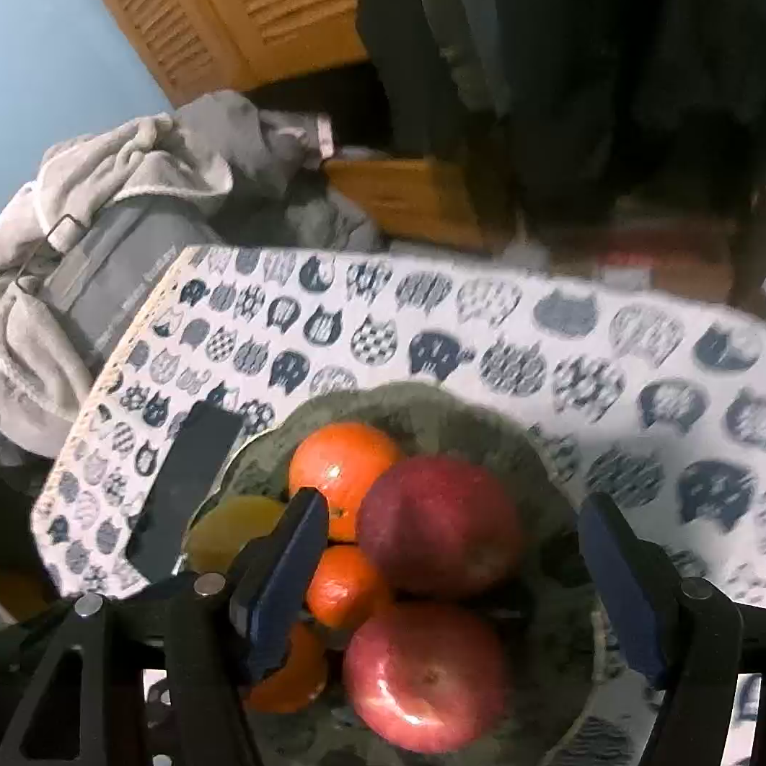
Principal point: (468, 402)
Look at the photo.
Operator: Where would the dark red apple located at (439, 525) be in the camera's coordinate system (x right, y down, z forward)? Give x, y, z in inches.
Robot: (-0.2, 2.3, 6.9)
